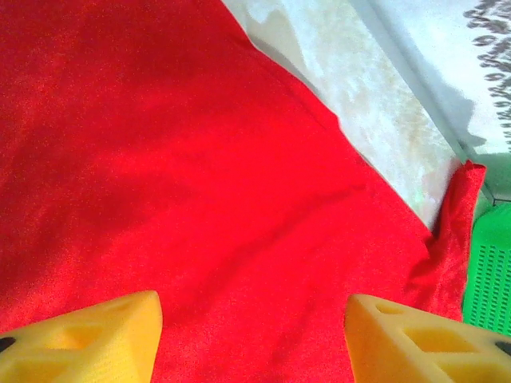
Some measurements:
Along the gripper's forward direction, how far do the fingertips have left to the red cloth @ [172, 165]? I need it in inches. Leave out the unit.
1.7
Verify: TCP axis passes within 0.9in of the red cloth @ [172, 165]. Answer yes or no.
no
